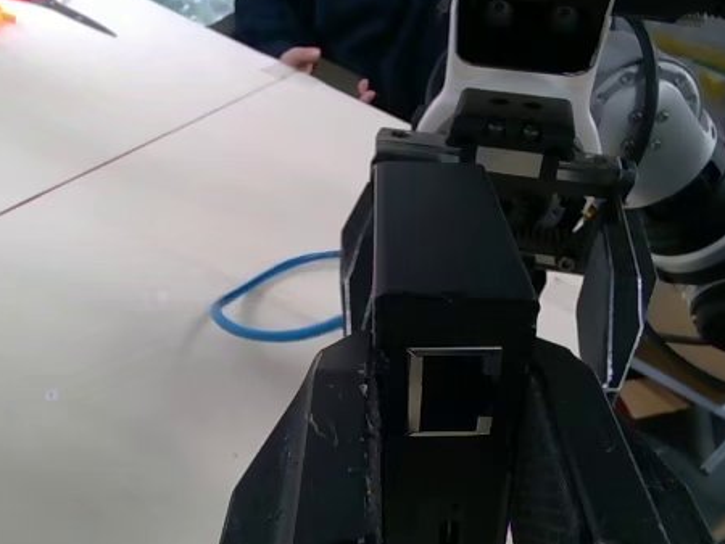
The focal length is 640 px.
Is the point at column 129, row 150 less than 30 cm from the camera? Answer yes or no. no
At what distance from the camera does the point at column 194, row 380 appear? 30.4 cm
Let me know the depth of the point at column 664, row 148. 26.7 cm
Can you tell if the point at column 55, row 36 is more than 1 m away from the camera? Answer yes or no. no
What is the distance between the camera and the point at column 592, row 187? 16.0 cm
